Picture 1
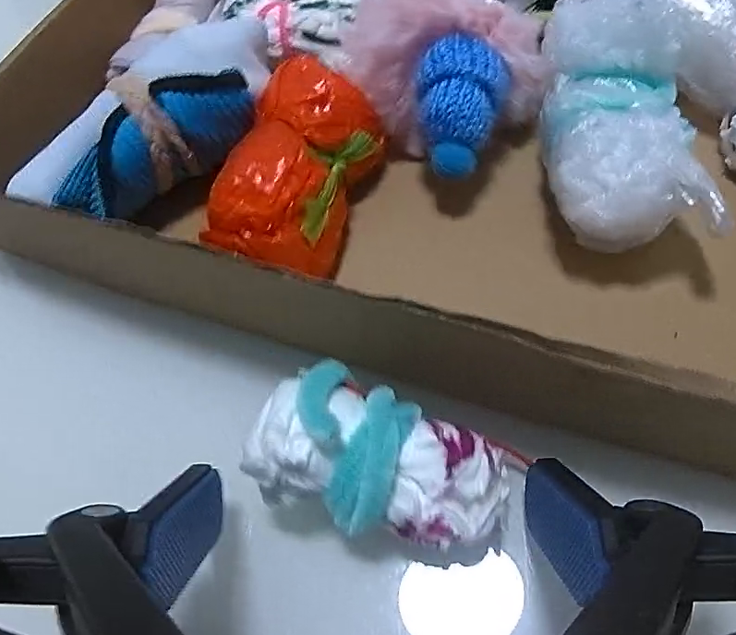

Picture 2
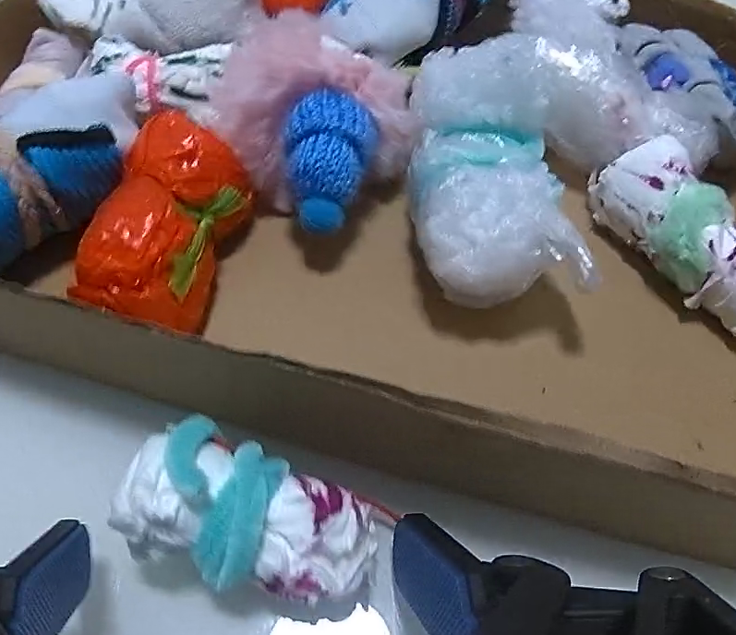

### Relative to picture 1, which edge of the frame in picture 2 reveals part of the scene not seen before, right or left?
right

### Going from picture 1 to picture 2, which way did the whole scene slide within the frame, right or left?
left

